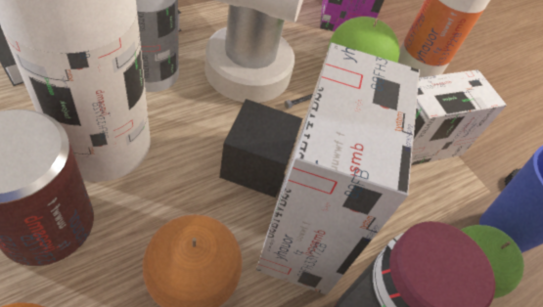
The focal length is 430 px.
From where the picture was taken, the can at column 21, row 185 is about 263 mm away.
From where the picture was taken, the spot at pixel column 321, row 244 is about 303 mm away.
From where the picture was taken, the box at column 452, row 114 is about 398 mm away.
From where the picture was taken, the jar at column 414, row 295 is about 233 mm away.
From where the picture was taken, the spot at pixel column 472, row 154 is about 487 mm away.
